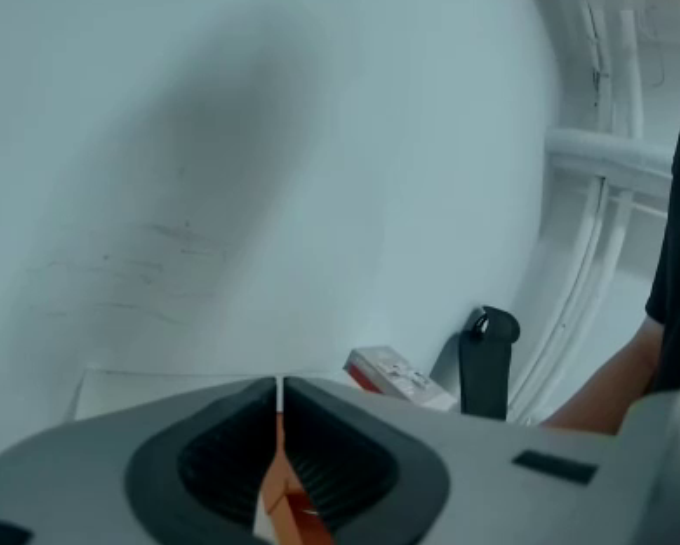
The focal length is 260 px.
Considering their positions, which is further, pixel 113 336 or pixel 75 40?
pixel 113 336

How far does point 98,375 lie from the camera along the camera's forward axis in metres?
0.34

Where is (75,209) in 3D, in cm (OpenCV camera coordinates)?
(-36.9, -8.6, 24.7)

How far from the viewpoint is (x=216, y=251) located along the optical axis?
0.41 meters

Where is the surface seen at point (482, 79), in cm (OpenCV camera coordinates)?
(48.7, -59.1, 70.1)

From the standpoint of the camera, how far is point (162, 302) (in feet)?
1.25

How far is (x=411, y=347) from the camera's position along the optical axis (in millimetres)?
978

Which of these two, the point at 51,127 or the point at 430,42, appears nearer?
the point at 51,127

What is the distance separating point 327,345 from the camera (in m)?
0.69

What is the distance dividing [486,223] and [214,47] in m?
1.03

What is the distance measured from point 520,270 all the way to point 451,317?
2.707 ft

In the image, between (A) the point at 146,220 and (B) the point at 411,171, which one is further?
(B) the point at 411,171

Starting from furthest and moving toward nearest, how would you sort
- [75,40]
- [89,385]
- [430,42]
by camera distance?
[430,42] > [89,385] > [75,40]

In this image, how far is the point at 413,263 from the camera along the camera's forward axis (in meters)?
0.77

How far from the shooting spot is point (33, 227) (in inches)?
8.33

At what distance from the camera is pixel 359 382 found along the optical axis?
0.73m

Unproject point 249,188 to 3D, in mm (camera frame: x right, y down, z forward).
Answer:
(-147, -140, 405)

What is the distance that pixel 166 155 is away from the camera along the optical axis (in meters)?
0.30

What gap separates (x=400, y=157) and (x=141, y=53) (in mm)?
548

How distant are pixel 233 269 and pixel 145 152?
0.25 meters

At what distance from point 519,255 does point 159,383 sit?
1723mm

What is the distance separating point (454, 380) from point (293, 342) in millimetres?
1143

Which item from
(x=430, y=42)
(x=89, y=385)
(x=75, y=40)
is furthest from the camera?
(x=430, y=42)
